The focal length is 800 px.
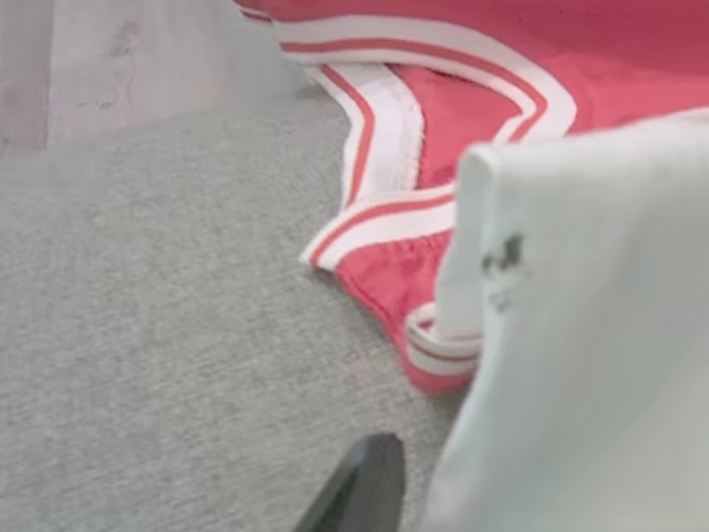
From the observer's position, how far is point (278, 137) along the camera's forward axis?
262 mm

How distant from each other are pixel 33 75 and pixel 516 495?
137.1 centimetres

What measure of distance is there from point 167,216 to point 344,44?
0.281 feet

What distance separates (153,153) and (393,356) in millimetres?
134

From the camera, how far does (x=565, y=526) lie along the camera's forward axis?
109 mm

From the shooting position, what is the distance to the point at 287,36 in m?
0.283

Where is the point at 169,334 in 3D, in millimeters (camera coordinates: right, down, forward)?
(-39, 16, 189)

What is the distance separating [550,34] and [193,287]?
0.133 meters

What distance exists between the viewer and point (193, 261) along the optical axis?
211mm

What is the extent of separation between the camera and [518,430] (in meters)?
0.109

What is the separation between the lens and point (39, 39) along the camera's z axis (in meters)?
1.475

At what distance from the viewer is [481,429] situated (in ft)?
0.356

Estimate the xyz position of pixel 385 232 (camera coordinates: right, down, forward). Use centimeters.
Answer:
(0.7, -0.7, 18.5)

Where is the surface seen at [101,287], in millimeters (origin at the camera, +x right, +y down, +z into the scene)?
(-59, 6, 211)

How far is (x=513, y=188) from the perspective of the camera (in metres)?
0.105

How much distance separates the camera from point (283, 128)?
26.5 cm
